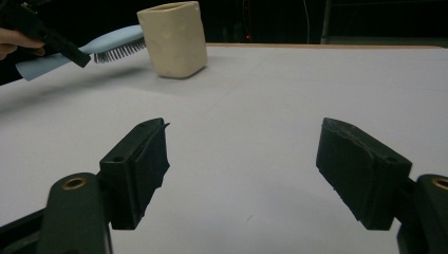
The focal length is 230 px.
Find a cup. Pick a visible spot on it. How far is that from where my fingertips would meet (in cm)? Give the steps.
Where the fingertips would meet: at (241, 140), depth ≈ 11.2 cm
Cup: at (170, 21), depth ≈ 33.2 cm
Forward = object depth − fingertip depth = 33.2 − 11.2 = 22.0 cm
Right of the fingertips ≈ -8.6 cm
Down from the fingertips ≈ -15.9 cm
Distance = √(forward² + right² + down²) = √(22.0² + (-8.6)² + (-15.9)²) = 28.5 cm
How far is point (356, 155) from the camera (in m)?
0.077
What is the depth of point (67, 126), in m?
0.300
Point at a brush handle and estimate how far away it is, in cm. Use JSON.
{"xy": [32, 69], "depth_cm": 36.7}
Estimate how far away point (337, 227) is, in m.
0.144
